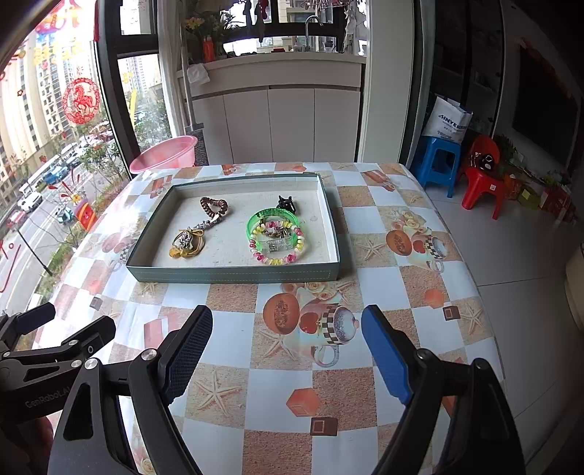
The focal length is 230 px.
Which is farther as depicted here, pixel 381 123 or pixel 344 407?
pixel 381 123

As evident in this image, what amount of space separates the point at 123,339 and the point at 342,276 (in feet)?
0.98

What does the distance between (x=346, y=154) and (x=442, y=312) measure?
55.56 inches

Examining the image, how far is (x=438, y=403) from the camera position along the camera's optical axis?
0.148ft

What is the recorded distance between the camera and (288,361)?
0.21m

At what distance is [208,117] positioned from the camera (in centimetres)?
122.9

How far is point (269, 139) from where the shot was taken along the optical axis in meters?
1.37

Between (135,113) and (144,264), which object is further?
(135,113)

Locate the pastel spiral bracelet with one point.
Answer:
(277, 249)

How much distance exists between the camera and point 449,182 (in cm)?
128.2

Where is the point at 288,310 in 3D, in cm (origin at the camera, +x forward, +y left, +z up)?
(24.9, -0.3, -6.8)

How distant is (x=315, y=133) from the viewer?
1.32 meters

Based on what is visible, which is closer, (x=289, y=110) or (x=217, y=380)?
(x=217, y=380)

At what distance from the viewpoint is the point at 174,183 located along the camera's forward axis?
18.17 inches

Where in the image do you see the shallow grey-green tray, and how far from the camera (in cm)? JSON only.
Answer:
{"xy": [234, 274], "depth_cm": 25.9}

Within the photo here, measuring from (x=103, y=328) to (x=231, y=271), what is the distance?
0.16 m

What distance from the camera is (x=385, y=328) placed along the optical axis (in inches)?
3.43

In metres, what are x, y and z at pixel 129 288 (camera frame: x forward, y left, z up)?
(0.270, 0.232, -0.057)

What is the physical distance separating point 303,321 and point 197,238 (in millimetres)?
200
